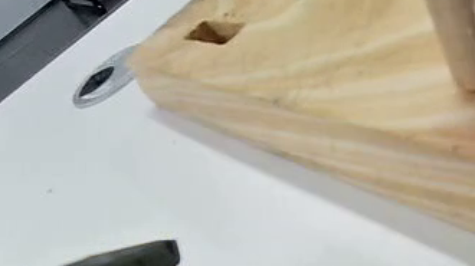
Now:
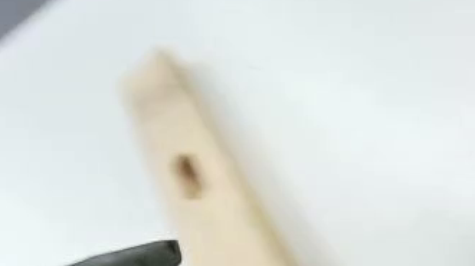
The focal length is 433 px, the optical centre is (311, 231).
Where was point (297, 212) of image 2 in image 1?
out of view
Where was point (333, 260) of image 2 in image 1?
out of view
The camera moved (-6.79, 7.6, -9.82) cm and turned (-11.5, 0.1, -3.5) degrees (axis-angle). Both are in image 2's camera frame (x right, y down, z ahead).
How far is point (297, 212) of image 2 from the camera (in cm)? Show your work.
In image 1: out of view, so can't triangulate
Depth by eye ≈ 21.3 cm
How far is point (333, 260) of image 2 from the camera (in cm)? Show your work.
In image 1: out of view, so can't triangulate
Depth by eye ≈ 19.5 cm
